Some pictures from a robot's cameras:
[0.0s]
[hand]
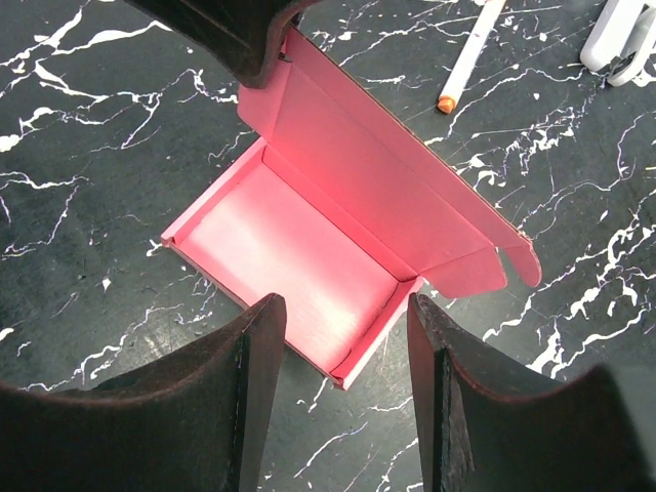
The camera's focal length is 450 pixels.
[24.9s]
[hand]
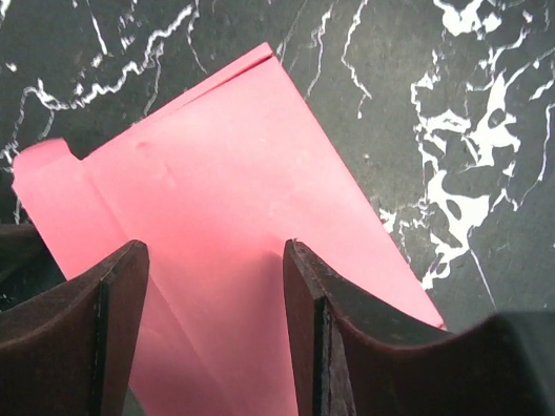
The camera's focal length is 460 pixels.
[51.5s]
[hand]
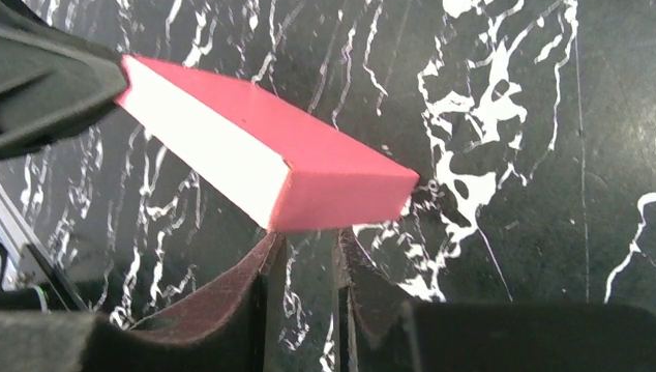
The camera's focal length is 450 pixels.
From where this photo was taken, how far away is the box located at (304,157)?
6.1 inches
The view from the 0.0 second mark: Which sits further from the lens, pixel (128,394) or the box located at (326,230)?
the box located at (326,230)
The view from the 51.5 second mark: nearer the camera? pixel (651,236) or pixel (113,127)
pixel (651,236)
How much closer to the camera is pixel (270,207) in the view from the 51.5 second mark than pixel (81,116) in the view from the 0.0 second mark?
5.1 inches
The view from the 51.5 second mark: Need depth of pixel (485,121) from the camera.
7.3 inches
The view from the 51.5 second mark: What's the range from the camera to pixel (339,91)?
9.2 inches
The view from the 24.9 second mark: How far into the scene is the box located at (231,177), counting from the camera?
6.2 inches
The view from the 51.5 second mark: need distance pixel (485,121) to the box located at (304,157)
3.2 inches
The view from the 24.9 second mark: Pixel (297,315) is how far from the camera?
4.4 inches
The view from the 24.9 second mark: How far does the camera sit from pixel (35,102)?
7.5 inches
